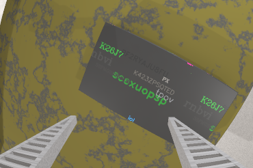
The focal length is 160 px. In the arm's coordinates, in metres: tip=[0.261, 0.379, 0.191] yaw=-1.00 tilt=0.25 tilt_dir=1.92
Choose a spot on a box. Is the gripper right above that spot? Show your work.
Box: at (153, 85)
Going straight down, the gripper lands at: (149, 84)
Gap right in the image ~ 0.007 m
Gap up in the image ~ -0.001 m
Image right, in the arm's axes = (cos(yaw), sin(yaw)) = (cos(-1.00), sin(-1.00)) = (0.540, -0.841)
Image up, in the arm's axes = (-sin(yaw), cos(yaw)) = (0.841, 0.540)
Move = gap right * image right + gap up * image up = 0.007 * (0.540, -0.841) + (-0.001) * (0.841, 0.540) = (0.003, -0.006) m
Goal = tip + move = (0.261, 0.379) + (0.003, -0.006) = (0.264, 0.373) m
Length of the move = sqrt(0.003**2 + (-0.006)**2) = 0.007 m
Lined up (within 0.02 m)? 0.007 < 0.02, so yes
